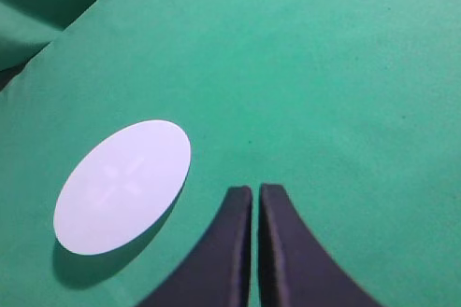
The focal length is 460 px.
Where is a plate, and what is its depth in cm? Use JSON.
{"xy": [122, 184], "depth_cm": 34.9}
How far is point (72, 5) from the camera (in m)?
0.702
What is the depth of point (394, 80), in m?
0.274
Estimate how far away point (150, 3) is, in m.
0.563
